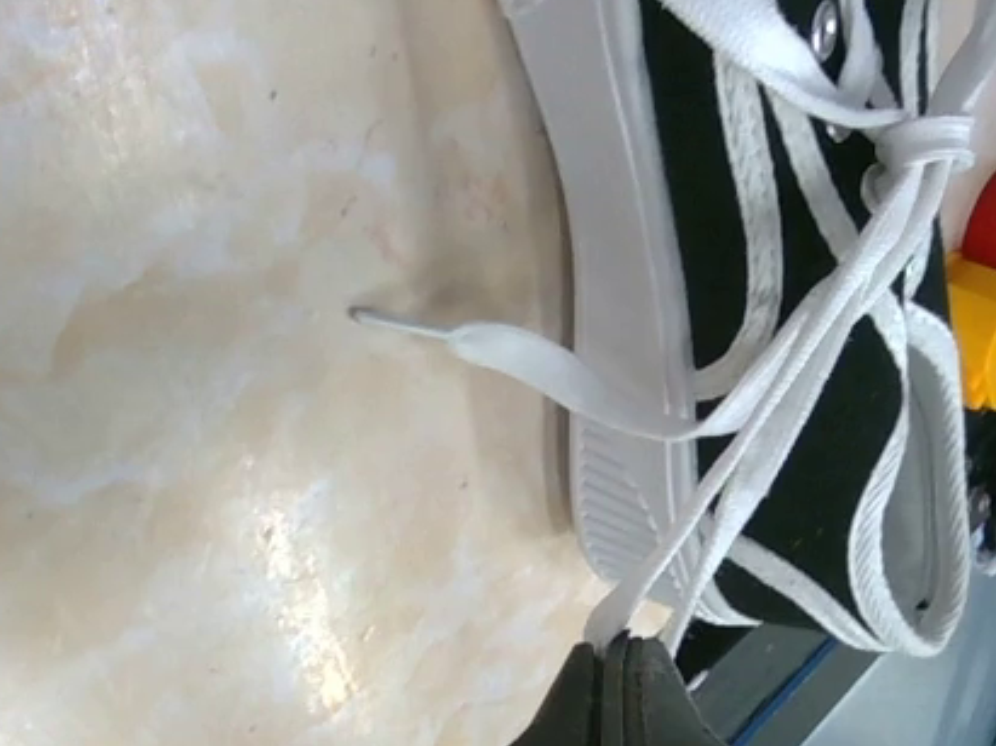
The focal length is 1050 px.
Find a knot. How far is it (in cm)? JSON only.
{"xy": [922, 141], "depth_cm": 16.8}
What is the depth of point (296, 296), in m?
0.173
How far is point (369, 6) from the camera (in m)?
0.159
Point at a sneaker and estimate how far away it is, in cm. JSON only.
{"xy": [757, 110], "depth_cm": 15.8}
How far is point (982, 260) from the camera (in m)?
0.379
